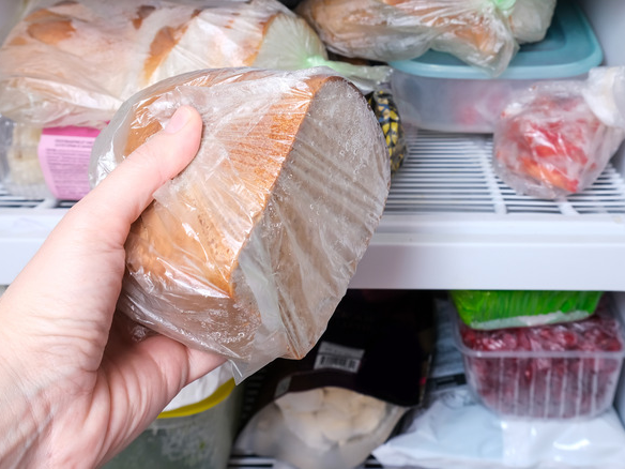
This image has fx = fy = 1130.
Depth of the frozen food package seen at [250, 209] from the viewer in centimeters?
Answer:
~59.8 cm
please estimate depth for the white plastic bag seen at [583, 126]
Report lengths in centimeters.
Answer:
~83.7 cm
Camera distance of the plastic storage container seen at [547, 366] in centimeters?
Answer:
~88.7 cm
